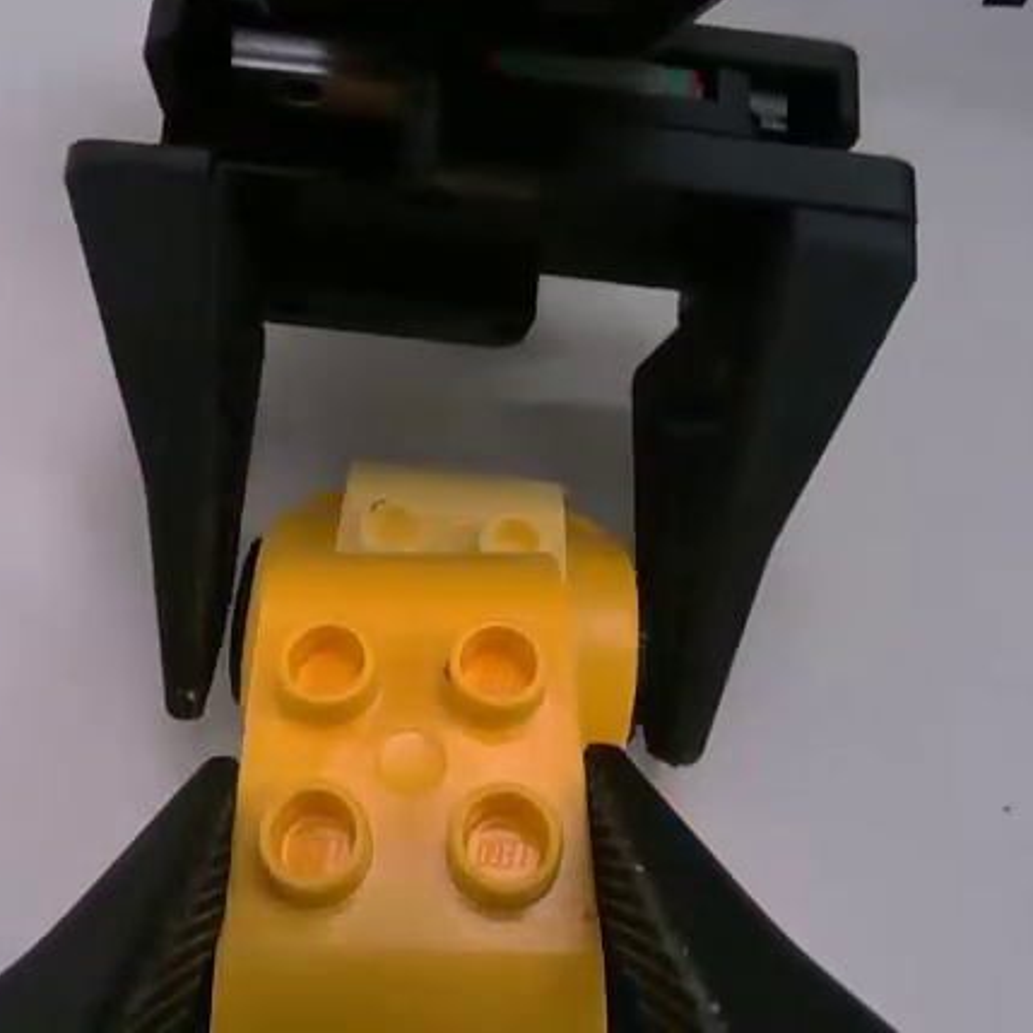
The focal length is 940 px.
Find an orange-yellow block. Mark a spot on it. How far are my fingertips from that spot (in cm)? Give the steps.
Where the fingertips would meet: pixel (410, 805), depth ≈ 9.5 cm
Orange-yellow block: pixel (410, 723), depth ≈ 8.9 cm
Forward = object depth - fingertip depth = 8.9 - 9.5 = -0.6 cm
Right of the fingertips ≈ 0.0 cm
Down from the fingertips ≈ -1.0 cm
Distance = √(forward² + right² + down²) = √((-0.6)² + 0.0² + (-1.0)²) = 1.2 cm
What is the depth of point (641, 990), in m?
0.068
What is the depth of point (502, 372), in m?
0.209
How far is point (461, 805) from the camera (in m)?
0.081
